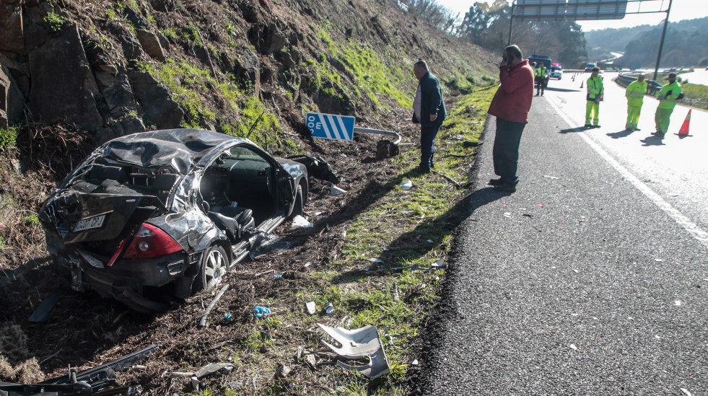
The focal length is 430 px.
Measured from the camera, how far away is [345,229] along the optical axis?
5.66 meters

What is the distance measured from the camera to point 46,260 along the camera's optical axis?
15.1ft

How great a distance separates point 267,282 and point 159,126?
4000 millimetres

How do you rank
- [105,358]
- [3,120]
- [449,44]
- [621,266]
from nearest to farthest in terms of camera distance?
[105,358] → [621,266] → [3,120] → [449,44]

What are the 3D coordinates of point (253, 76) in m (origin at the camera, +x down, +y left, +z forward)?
(-2.84, 2.34, 10.13)

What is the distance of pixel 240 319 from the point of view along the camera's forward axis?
3676 millimetres

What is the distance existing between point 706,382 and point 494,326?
127cm

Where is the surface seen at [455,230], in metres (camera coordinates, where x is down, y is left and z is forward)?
(0.39, -1.21, 5.18)

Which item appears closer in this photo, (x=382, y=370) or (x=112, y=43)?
(x=382, y=370)

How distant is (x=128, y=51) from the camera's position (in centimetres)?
709

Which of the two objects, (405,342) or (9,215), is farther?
(9,215)

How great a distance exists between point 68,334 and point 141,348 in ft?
2.46

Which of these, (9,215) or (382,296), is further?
(9,215)

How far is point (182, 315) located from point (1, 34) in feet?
16.1

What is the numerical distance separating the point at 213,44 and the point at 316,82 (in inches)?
143

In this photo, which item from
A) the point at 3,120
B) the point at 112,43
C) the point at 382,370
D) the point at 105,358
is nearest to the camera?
the point at 382,370

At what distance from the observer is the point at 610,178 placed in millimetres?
7305

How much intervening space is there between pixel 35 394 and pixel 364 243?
3.27 m

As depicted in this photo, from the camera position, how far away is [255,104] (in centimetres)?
966

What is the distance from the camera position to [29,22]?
604 centimetres

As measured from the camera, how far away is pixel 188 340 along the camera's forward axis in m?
3.48

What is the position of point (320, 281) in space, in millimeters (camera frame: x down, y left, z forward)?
(811, 329, 4211)

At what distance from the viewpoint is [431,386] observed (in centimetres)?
270
